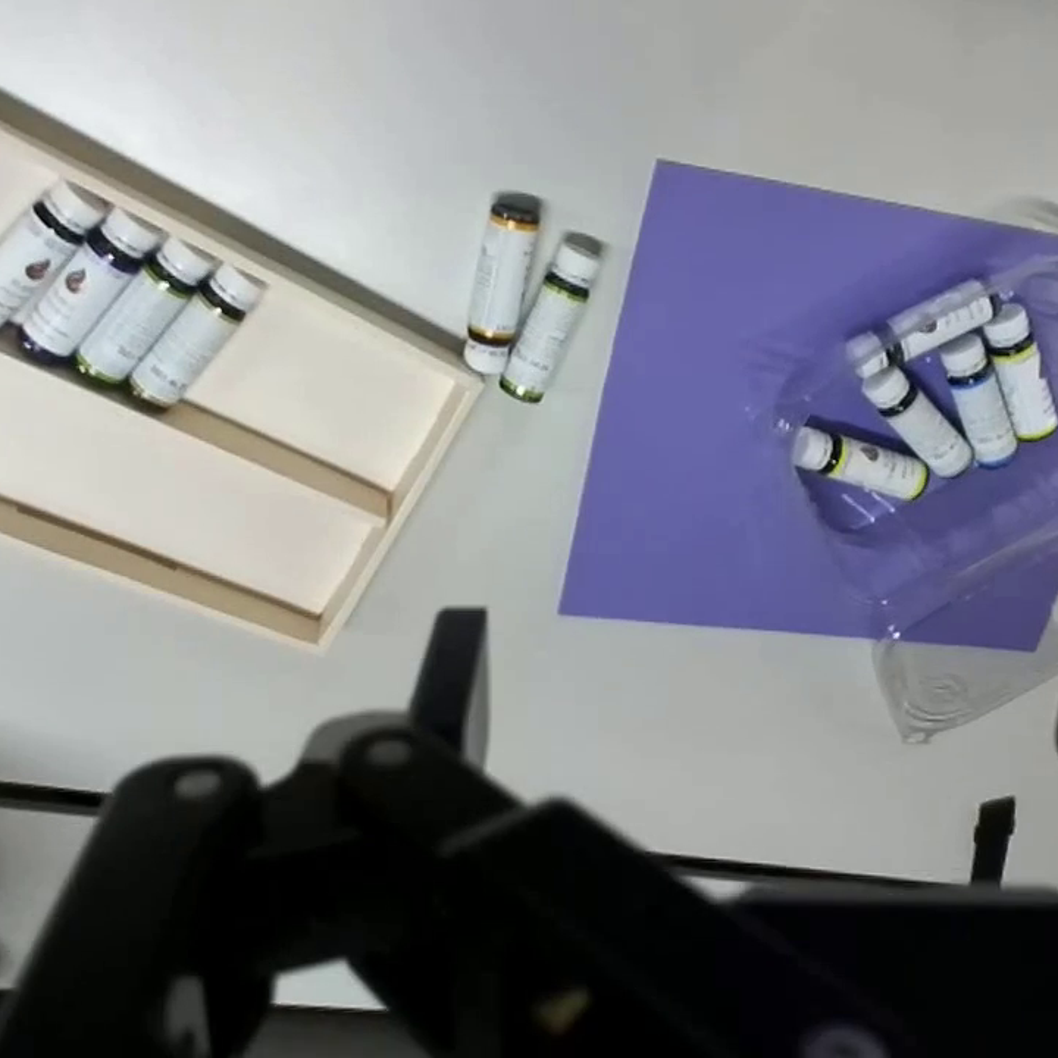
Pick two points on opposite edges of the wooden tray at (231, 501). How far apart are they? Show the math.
True size ≈ 18.9 cm
Edges: (44, 548), (174, 187)
Size in the image = √((174 − 44)² + (548 − 187)²) = 384 px
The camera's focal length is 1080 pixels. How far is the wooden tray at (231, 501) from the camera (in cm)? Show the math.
Distance = focal length × true size ÷ size in the image = 1080 × 18.9 ÷ 384 = 53.2 cm
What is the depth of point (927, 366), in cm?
59.0
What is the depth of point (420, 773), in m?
0.11
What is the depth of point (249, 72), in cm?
46.7
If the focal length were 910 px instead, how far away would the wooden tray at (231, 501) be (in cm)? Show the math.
Distance = focal length × true size ÷ size in the image = 910 × 18.9 ÷ 384 = 44.8 cm
